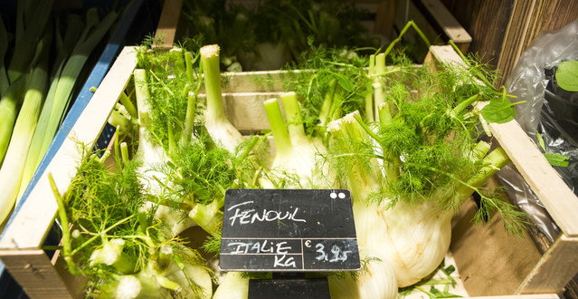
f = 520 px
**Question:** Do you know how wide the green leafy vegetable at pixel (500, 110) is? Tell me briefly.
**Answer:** 1.2 inches wide.

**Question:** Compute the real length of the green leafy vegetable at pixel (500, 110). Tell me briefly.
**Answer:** It measures roughly 2.0 inches.

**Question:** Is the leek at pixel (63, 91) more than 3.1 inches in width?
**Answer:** no

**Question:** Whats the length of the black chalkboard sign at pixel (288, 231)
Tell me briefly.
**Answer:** Probably 5.2 inches.

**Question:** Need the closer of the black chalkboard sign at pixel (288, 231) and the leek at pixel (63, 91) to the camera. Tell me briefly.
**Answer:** The black chalkboard sign is nearer.

